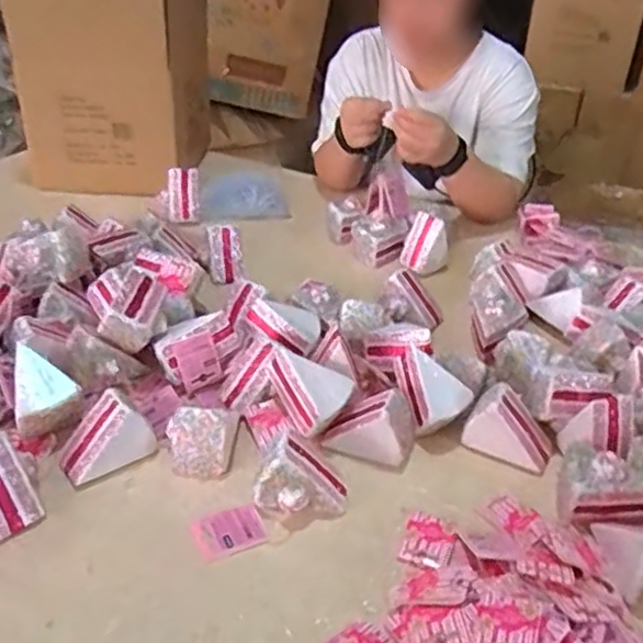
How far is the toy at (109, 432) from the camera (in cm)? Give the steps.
Edge pixels: (60, 465), (148, 421)
Real size ≈ 10.0 cm
Size in pixels = √((148 − 60)² + (465 − 421)²) = 98 px
Focal length ≈ 680 px
Depth = focal length × real size ÷ size in pixels = 680 × 10.0 ÷ 98 = 69.4 cm
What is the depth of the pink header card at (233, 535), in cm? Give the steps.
Edge pixels: (195, 542), (262, 521)
Real size ≈ 6.5 cm
Size in pixels = √((262 − 195)² + (542 − 521)²) = 70 px
Depth = focal length × real size ÷ size in pixels = 680 × 6.5 ÷ 70 = 63.1 cm
